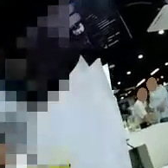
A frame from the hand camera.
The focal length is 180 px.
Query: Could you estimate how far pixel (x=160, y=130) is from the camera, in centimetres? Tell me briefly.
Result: Relative to the camera, pixel (x=160, y=130) sits at a depth of 189.7 cm.
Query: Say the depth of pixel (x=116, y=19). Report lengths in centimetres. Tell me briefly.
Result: Relative to the camera, pixel (x=116, y=19) sits at a depth of 73.3 cm.
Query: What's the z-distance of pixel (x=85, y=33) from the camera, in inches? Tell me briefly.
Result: The z-distance from the camera to pixel (x=85, y=33) is 32.0 in.
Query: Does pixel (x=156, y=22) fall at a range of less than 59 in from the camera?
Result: no
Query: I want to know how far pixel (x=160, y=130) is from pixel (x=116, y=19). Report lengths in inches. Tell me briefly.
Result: Between pixel (x=160, y=130) and pixel (x=116, y=19), the distance is 62.9 in.
